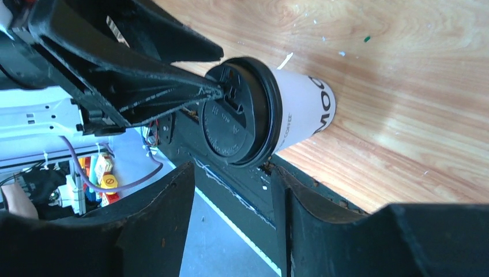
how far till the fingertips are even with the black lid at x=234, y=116 51 mm
